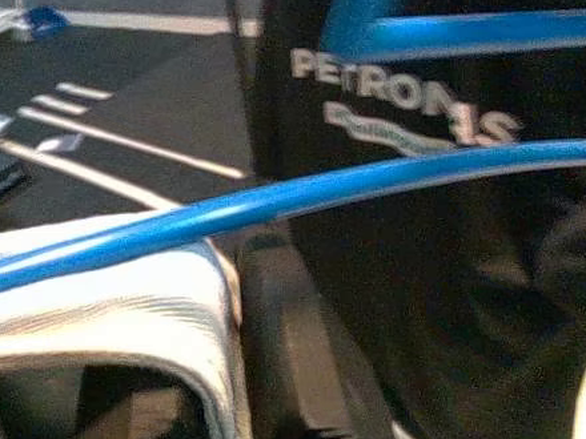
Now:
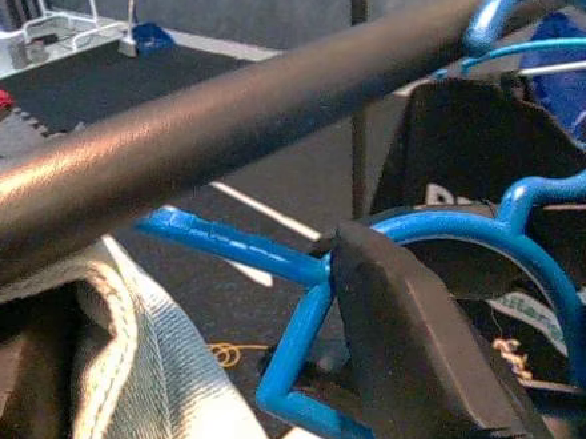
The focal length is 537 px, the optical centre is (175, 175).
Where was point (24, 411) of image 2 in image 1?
on the gripper
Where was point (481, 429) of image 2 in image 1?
on the gripper
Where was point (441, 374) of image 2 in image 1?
on the gripper
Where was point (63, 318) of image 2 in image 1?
on the gripper
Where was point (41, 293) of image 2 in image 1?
on the gripper
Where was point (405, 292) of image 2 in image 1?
on the gripper
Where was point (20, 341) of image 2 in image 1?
on the gripper
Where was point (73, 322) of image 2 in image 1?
on the gripper
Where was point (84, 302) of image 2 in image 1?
on the gripper
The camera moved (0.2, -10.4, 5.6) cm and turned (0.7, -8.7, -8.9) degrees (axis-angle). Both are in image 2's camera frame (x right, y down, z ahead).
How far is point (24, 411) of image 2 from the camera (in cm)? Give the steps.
Same point in image 1: it moves with the camera, so can't triangulate
Depth by eye ≈ 6.4 cm
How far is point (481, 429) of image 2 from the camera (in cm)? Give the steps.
Same point in image 1: it moves with the camera, so can't triangulate
Depth by eye ≈ 5.9 cm
